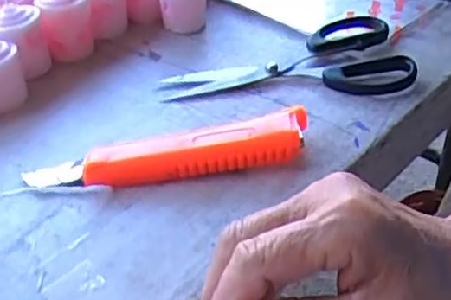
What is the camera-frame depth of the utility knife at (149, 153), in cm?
35.6
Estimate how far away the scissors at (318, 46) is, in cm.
43.3
